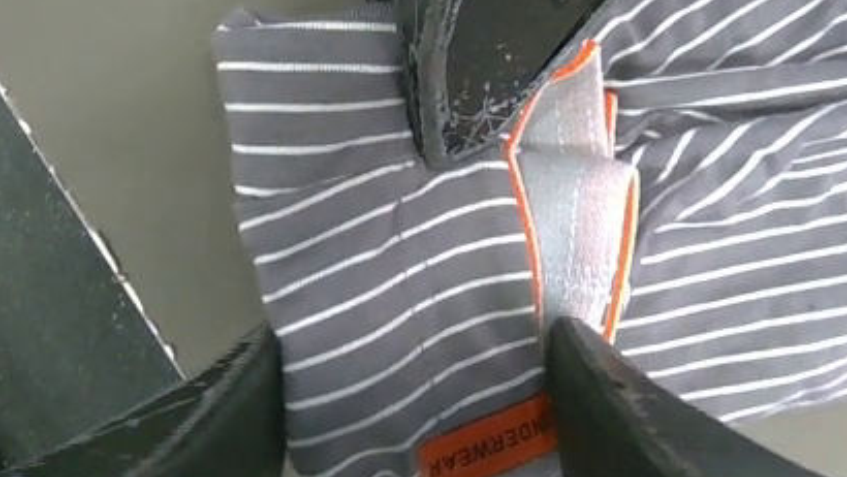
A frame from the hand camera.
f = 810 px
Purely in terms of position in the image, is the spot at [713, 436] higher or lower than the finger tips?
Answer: The spot at [713, 436] is lower in the image.
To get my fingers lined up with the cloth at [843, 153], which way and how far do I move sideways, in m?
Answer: That's 0.085 metres right.
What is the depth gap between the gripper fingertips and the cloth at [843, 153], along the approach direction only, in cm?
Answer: 3.5 centimetres forward.
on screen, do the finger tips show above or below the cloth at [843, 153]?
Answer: In the picture, the finger tips are below the cloth at [843, 153].
